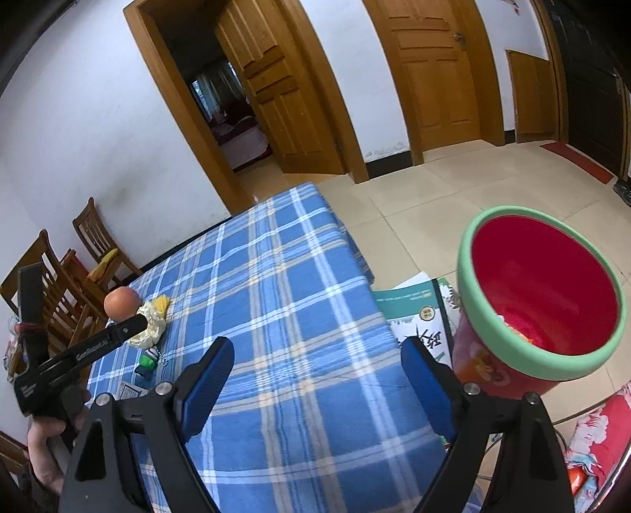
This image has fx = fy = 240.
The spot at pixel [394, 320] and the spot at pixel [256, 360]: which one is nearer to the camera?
The spot at pixel [256, 360].

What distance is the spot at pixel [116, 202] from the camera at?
129.7cm.

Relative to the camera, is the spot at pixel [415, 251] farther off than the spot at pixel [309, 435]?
Yes.

